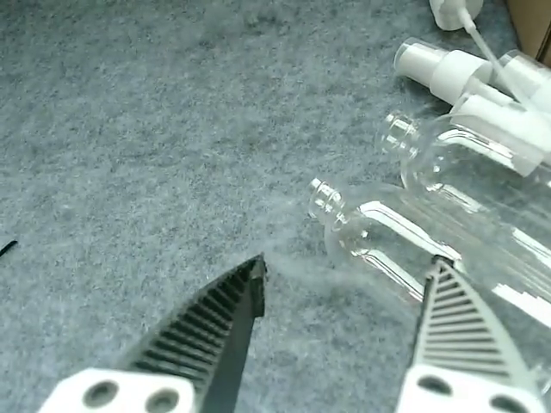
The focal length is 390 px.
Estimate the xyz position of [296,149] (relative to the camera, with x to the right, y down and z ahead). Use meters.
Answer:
(0.011, -0.029, 0.198)

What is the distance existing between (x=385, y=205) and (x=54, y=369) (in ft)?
0.573

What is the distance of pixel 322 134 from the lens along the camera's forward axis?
0.648 ft

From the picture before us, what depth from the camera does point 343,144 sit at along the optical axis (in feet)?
0.631

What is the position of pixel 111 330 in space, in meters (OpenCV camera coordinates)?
(-0.078, 0.060, 0.187)

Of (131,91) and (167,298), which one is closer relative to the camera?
(167,298)

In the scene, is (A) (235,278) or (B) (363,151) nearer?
(A) (235,278)

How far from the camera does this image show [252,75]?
0.735ft

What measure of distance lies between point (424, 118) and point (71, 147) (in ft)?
0.671

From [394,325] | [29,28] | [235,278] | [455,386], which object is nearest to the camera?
[455,386]

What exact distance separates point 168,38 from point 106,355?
193 mm

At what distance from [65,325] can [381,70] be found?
207 millimetres

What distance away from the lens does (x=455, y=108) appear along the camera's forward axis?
175 millimetres

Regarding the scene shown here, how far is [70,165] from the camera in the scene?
23.5 centimetres

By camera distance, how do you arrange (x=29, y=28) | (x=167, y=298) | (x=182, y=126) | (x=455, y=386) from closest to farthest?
1. (x=455, y=386)
2. (x=167, y=298)
3. (x=182, y=126)
4. (x=29, y=28)

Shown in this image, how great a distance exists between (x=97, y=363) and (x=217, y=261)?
0.073m

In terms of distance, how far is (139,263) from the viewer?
19.8cm

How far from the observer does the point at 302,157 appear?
0.195 metres

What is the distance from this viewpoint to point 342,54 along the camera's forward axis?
0.213 metres

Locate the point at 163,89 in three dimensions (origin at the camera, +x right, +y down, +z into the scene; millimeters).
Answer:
(-68, -71, 239)

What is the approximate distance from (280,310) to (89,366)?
0.314 feet

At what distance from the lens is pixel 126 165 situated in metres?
0.224

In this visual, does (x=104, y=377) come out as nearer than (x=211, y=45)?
Yes
